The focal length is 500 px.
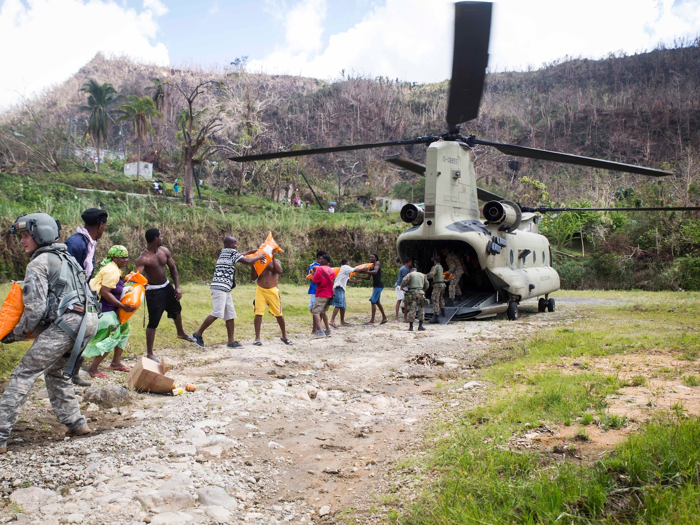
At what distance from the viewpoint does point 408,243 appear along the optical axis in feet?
41.6

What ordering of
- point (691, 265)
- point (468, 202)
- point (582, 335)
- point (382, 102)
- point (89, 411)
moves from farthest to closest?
point (382, 102) > point (691, 265) > point (468, 202) > point (582, 335) > point (89, 411)

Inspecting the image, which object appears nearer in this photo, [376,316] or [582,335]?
[582,335]

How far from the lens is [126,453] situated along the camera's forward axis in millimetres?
3899

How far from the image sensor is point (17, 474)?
3.48 metres

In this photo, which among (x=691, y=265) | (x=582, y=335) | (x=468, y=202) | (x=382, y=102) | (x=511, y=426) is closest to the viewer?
(x=511, y=426)

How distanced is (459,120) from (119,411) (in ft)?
25.0

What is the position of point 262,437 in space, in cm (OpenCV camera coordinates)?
(-78, 157, 445)

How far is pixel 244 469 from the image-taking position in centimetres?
381

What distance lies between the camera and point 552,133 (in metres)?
52.3

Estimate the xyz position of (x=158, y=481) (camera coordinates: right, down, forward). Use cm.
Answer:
(-133, 152, 346)

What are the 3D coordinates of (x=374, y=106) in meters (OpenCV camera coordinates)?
(2.66, -16.87, 53.64)

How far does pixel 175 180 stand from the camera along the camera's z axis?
3487cm

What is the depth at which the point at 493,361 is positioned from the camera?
737 cm

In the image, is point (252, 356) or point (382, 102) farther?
point (382, 102)

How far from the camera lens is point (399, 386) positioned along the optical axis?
6.34 meters

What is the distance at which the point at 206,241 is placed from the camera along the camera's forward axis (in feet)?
60.6

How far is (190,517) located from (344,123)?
175ft

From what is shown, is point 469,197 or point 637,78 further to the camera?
point 637,78

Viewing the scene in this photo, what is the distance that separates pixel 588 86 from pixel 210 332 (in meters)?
63.5

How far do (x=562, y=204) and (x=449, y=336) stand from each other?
26.6 m

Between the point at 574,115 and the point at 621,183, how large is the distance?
2144cm

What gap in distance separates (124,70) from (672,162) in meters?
71.8
